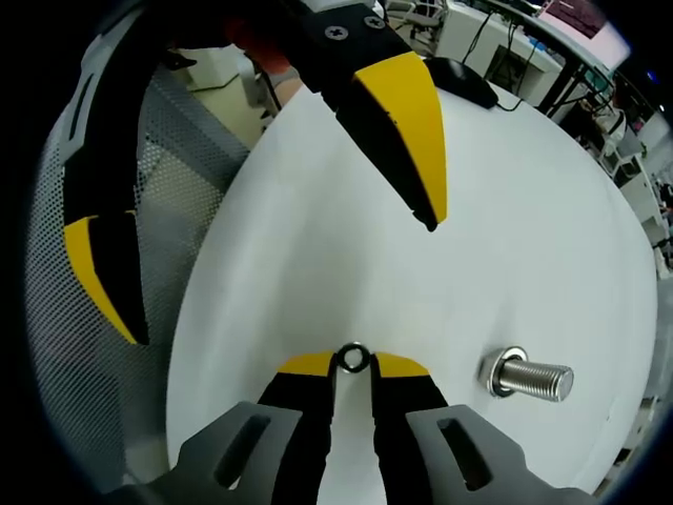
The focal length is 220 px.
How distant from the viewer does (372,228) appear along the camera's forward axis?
14.2 centimetres

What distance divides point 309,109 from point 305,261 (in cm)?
14.9

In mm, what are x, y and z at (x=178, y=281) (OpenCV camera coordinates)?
(-129, 18, 138)

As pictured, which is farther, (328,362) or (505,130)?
(505,130)

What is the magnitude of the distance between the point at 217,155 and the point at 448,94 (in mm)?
256

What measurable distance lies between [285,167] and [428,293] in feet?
0.445

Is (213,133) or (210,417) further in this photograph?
(213,133)

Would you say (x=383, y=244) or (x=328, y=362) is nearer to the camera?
(x=328, y=362)

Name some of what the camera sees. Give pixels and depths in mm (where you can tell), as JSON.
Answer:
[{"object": "small washer", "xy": [353, 358], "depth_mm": 120}, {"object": "upright bolt", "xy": [526, 377]}]

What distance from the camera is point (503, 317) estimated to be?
0.408 feet

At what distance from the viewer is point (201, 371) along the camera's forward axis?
0.116 meters

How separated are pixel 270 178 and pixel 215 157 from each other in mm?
54

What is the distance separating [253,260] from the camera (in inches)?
5.41

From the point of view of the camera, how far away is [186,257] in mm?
144

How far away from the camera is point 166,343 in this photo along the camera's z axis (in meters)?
0.128

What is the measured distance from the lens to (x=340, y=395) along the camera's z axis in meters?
0.114

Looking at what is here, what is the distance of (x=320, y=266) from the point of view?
136 mm

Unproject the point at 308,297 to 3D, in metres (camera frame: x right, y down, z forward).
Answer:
(-0.021, 0.024, 0.131)
